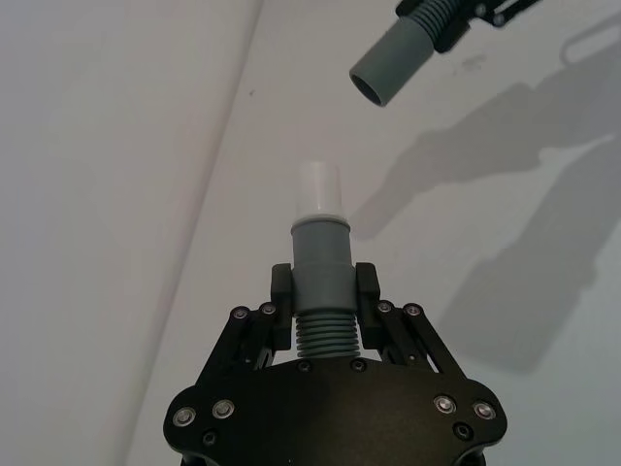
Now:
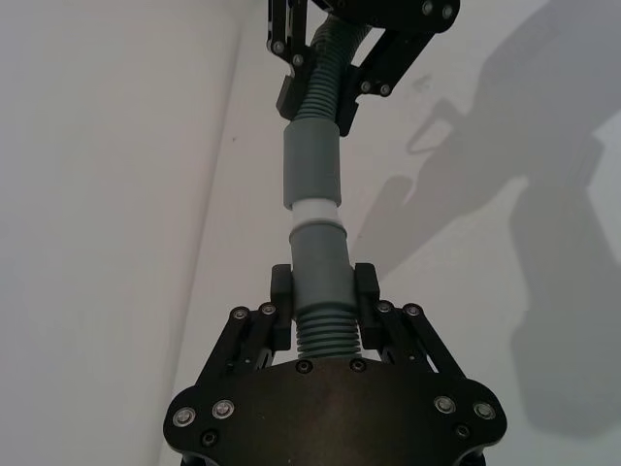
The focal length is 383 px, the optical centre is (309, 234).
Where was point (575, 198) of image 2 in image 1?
out of view
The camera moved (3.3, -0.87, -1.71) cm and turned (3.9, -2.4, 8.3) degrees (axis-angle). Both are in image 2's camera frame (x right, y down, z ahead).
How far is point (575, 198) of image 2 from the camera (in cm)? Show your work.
Match in image 1: out of view, so can't triangulate
Estimated depth ≈ 23.8 cm
